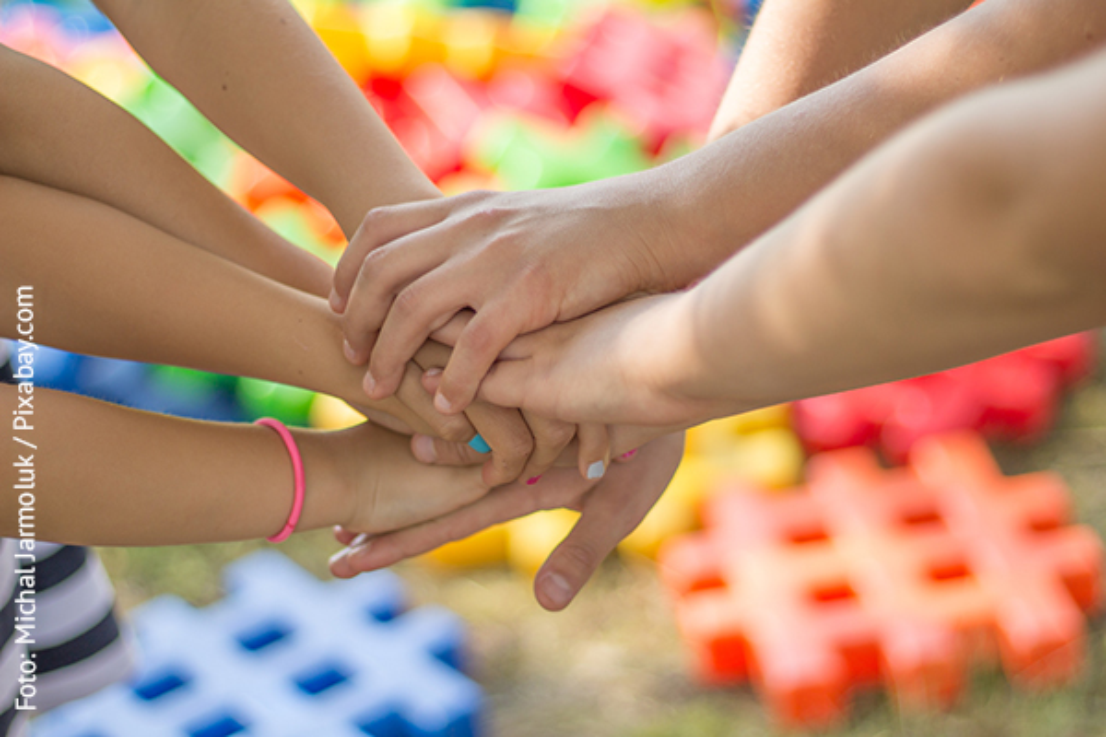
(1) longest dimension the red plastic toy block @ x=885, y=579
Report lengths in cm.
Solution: 24.6
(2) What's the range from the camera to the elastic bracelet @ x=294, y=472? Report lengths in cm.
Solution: 62.5
